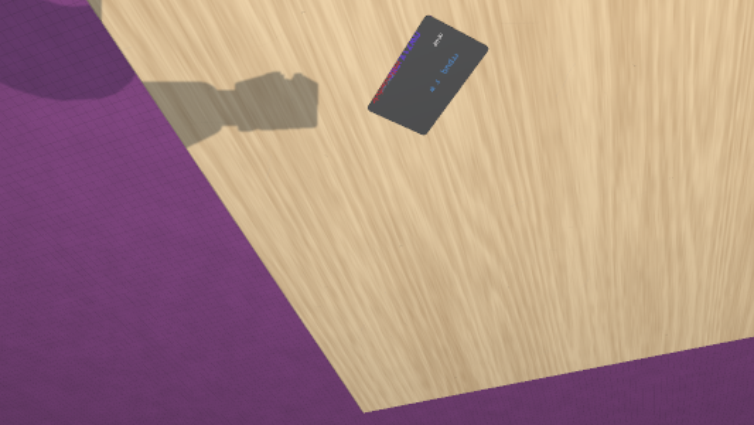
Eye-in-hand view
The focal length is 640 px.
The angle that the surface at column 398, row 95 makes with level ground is 0 deg.
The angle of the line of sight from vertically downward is 43 deg.
